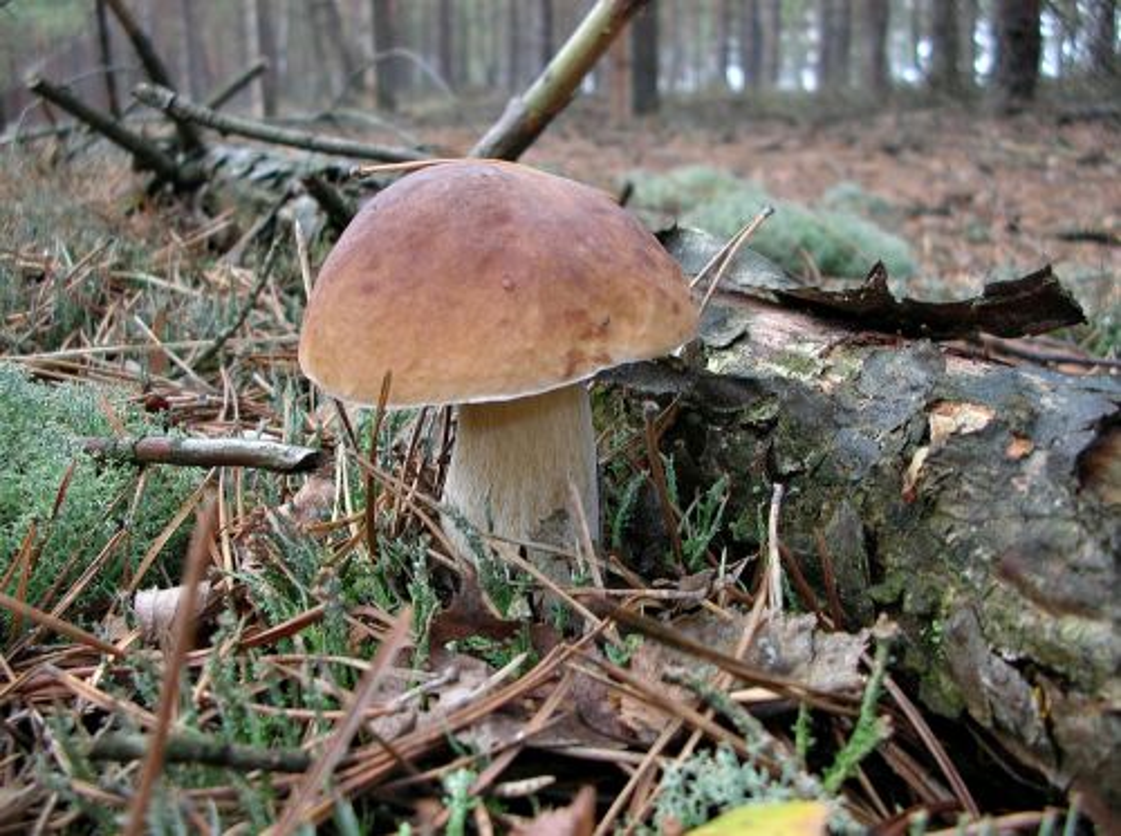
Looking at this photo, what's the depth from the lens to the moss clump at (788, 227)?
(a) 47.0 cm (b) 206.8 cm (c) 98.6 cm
c
